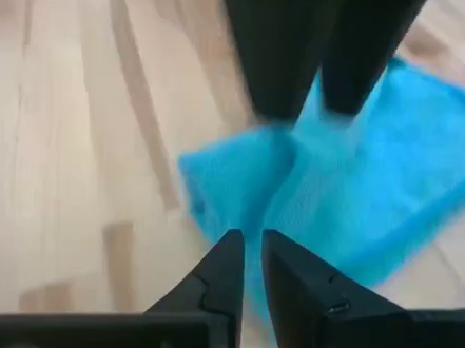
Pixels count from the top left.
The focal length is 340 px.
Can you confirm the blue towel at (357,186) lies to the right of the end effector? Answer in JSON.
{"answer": true}

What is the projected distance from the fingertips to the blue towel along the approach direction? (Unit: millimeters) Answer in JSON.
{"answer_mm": 101}

